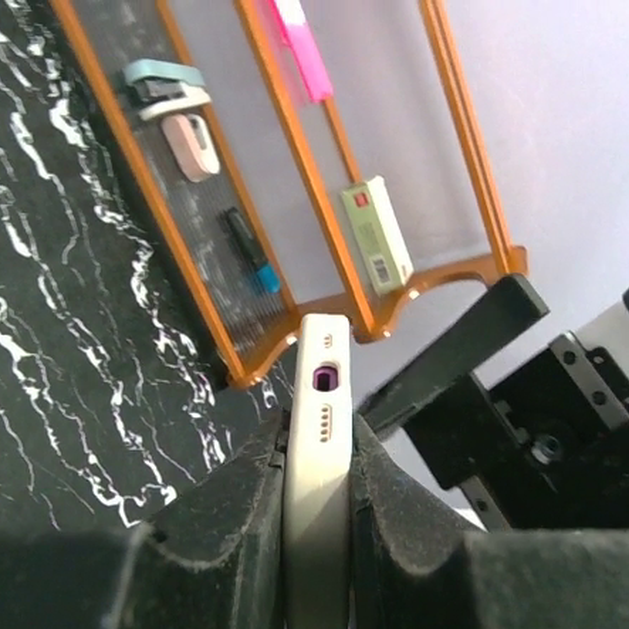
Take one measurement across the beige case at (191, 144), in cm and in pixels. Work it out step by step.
True span ~ 6.4 cm
Opposite edges: (179, 114), (205, 177)
Span in pixels = sqrt((205 - 179)**2 + (177 - 114)**2) = 68 px
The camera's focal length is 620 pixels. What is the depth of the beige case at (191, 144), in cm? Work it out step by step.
Depth = focal length * true span / span in pixels = 620 * 6.4 / 68 = 58.4 cm
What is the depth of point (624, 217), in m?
0.681
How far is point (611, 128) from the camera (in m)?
0.643
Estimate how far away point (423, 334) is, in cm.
82.1
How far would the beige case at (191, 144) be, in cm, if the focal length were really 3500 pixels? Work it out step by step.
Depth = focal length * true span / span in pixels = 3500 * 6.4 / 68 = 329.4 cm
